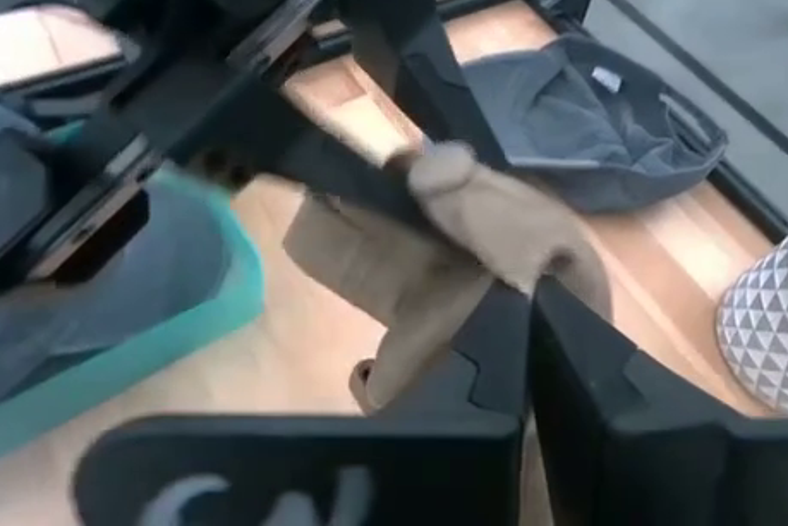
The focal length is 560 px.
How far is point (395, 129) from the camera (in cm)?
54.0
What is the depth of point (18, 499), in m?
0.336
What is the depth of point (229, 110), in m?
0.124
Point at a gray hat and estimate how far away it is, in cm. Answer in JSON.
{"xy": [577, 107], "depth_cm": 56.6}
